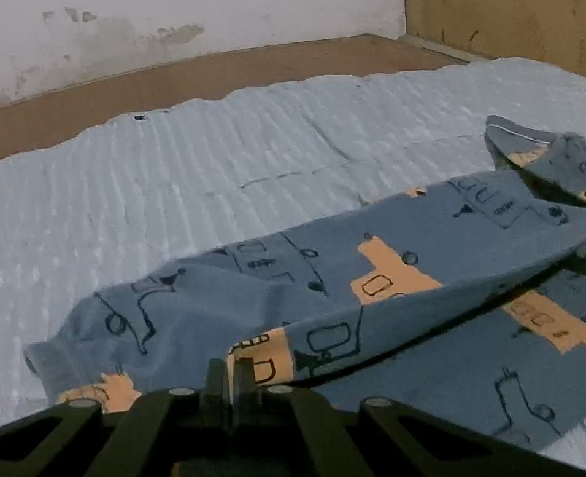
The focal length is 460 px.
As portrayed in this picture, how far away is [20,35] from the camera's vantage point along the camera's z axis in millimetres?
1116

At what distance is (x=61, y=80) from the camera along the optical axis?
1238mm

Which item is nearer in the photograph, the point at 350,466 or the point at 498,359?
the point at 350,466

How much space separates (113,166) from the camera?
49.1 cm

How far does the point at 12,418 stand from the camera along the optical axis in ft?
0.66

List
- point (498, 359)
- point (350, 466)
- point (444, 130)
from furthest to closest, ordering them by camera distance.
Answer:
point (444, 130) > point (498, 359) > point (350, 466)

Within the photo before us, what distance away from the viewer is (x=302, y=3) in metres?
1.38

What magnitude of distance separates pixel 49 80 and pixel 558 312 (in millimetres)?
1447

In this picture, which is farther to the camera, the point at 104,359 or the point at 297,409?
the point at 104,359

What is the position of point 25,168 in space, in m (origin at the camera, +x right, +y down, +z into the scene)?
(-0.345, -0.096, 0.517)

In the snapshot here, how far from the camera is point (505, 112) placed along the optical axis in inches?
22.22

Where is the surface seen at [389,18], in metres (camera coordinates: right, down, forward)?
(0.371, -0.792, 1.495)

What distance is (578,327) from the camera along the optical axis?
221 mm

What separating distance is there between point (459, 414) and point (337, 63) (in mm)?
1071

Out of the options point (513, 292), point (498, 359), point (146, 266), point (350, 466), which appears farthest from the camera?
point (146, 266)

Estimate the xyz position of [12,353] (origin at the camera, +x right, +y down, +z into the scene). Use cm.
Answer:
(-17.9, 7.4, 24.7)

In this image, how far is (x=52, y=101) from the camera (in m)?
1.07

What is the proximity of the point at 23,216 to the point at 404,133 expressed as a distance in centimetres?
42.2

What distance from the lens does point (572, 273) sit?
0.864 ft

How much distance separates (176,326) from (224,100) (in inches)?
19.39

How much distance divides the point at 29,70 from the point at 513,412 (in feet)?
4.87

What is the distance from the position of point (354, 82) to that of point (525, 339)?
520 mm

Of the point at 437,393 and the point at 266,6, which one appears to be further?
the point at 266,6
